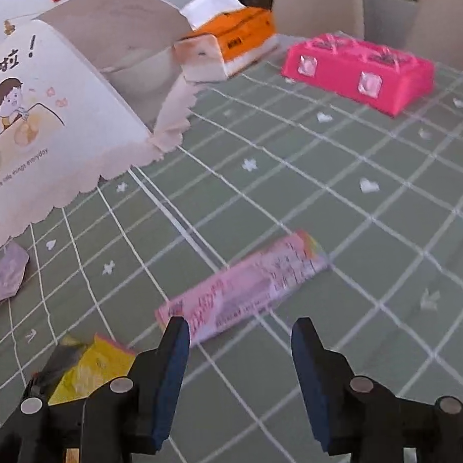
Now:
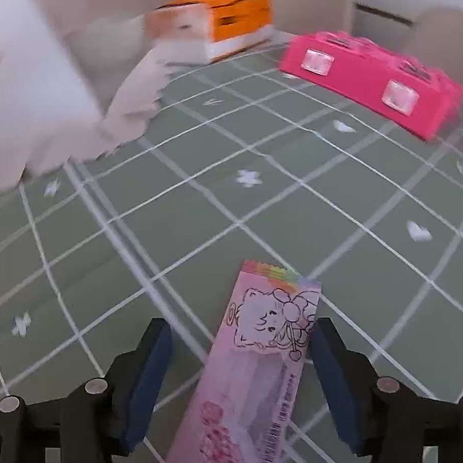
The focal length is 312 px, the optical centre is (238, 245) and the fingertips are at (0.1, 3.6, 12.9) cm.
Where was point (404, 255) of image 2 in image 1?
[354, 202]
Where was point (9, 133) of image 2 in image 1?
[84, 154]
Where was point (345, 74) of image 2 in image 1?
[328, 73]
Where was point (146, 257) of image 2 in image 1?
[186, 221]
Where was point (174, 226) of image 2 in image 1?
[202, 201]
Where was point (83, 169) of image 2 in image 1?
[141, 172]
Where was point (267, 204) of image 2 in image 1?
[259, 180]
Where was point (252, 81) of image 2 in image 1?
[259, 89]
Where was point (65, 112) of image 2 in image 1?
[123, 136]
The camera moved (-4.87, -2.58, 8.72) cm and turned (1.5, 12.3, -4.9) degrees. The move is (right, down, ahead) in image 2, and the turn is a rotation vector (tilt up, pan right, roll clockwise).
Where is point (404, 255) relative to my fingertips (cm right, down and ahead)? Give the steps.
In image 1: (354, 202)
Lens distortion: too large to triangulate
Depth by eye ≈ 14.8 cm
Right of the camera ≈ 8.8 cm
Down from the camera ≈ 0.5 cm
From the fingertips = (right, down, depth) - fingertips = (8.8, 0.5, 14.8) - (0.1, 3.6, 12.9) = (8.7, -3.1, 1.9) cm
Between the fingers? no
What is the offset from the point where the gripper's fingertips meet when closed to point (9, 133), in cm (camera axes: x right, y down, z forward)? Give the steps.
In image 1: (84, 154)
Lens distortion: too large to triangulate
Depth by eye ≈ 18.9 cm
Right of the camera ≈ -18.5 cm
Down from the camera ≈ -9.1 cm
From the fingertips = (right, down, depth) - fingertips = (-18.5, -9.1, 18.9) - (0.1, 3.6, 12.9) = (-18.6, -12.7, 6.0) cm
Between the fingers? no
